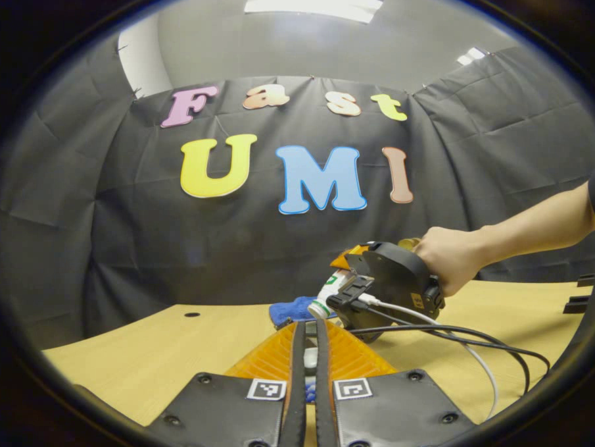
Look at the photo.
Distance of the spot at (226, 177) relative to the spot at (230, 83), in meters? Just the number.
0.713
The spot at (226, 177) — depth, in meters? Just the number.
0.804
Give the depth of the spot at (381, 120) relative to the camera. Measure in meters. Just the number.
0.968
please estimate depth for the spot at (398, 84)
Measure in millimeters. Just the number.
1106
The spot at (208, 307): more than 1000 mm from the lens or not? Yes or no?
No.
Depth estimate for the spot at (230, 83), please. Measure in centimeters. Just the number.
90.5
